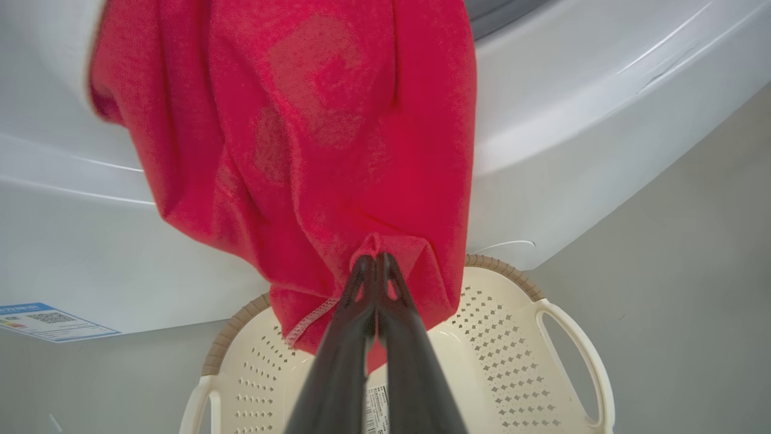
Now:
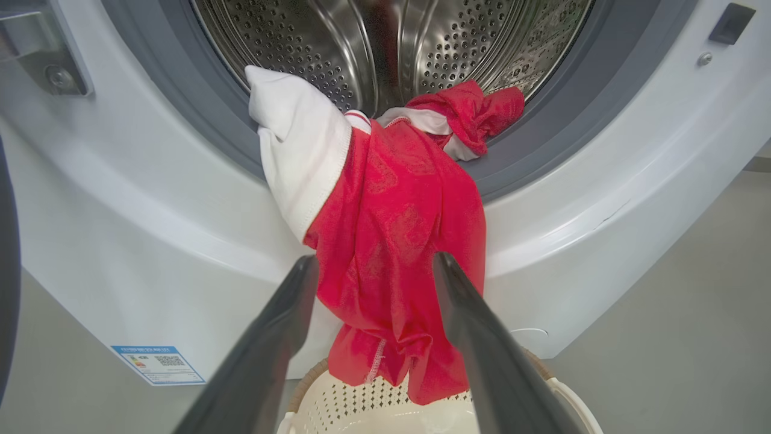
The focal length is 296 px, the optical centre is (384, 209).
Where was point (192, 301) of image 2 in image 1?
[6, 251]
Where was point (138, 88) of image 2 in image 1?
out of view
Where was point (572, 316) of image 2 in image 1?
[566, 225]
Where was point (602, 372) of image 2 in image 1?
[580, 278]
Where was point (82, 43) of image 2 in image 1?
out of view
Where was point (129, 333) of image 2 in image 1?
out of view
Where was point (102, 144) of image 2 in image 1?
out of view
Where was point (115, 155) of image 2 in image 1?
out of view
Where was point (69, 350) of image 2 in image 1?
out of view
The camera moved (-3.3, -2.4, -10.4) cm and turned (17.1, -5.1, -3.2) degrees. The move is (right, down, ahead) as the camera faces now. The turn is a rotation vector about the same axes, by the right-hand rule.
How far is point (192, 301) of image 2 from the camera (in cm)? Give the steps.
Same point in image 1: (6, 251)
Lens distortion: too large to triangulate
Depth by eye ≈ 26.9 cm
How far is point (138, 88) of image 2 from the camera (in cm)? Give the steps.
Same point in image 1: out of view, so can't triangulate
Depth by eye ≈ 16.0 cm
